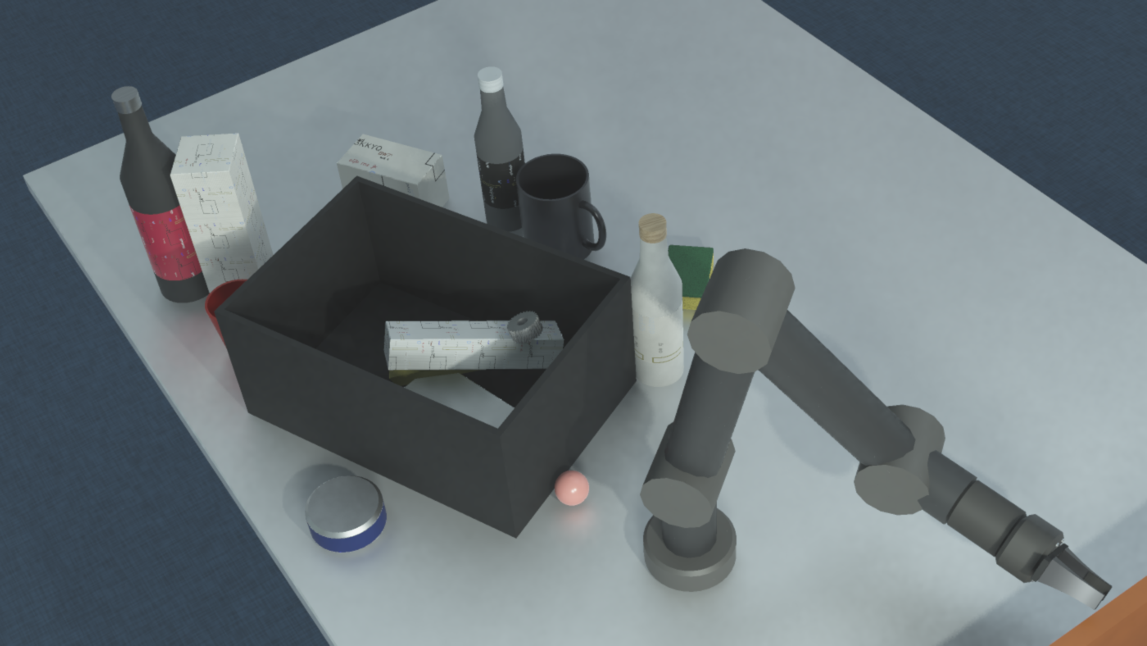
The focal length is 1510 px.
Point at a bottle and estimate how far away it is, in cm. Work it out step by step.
Location: (498, 152)
Endpoints: (476, 151), (522, 146)
Size in the image = sqrt((522 - 476)**2 + (151 - 146)**2) = 46 px
Real size ~ 5.7 cm
Depth = focal length * real size / size in the image = 1510 * 5.7 / 46 = 187.1 cm
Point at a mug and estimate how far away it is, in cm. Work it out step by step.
Location: (559, 215)
Endpoints: (520, 212), (590, 203)
Size in the image = sqrt((590 - 520)**2 + (212 - 203)**2) = 71 px
Real size ~ 8.8 cm
Depth = focal length * real size / size in the image = 1510 * 8.8 / 71 = 187.2 cm
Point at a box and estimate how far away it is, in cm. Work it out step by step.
Location: (220, 207)
Endpoints: (184, 217), (256, 197)
Size in the image = sqrt((256 - 184)**2 + (217 - 197)**2) = 75 px
Real size ~ 9.1 cm
Depth = focal length * real size / size in the image = 1510 * 9.1 / 75 = 183.2 cm
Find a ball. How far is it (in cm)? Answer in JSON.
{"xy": [571, 488], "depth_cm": 162.9}
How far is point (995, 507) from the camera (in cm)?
143.5
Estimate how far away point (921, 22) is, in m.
3.562
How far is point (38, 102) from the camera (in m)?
3.579
